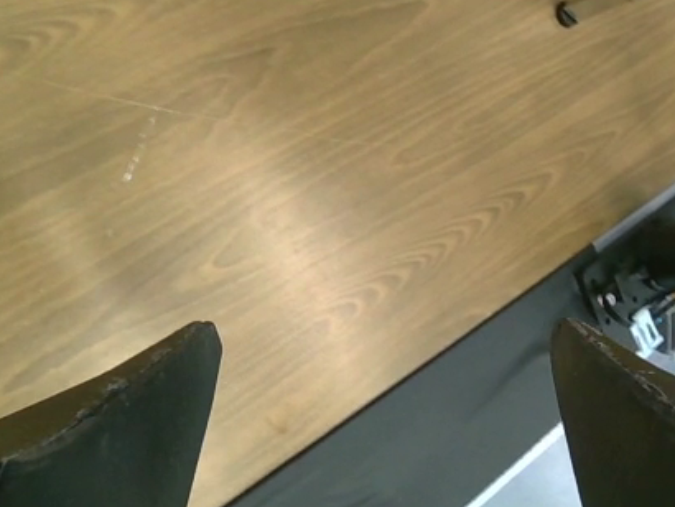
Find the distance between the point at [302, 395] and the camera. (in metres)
That's 0.445 metres.
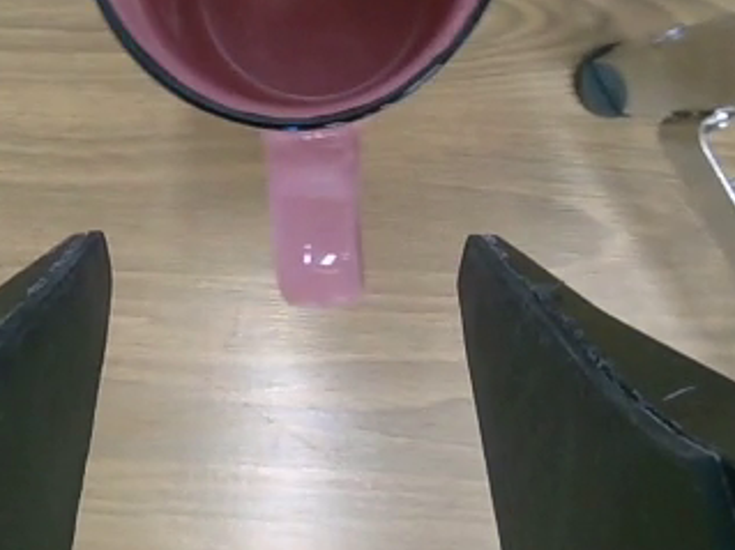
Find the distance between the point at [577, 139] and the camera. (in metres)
That's 0.320 metres.
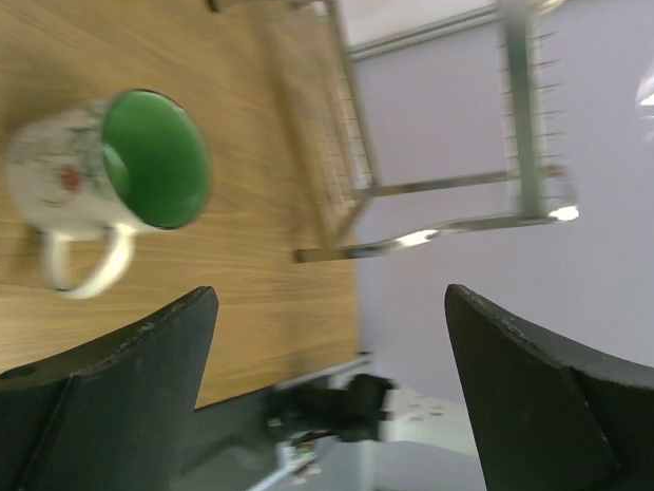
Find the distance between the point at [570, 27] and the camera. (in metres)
That's 0.811 metres.
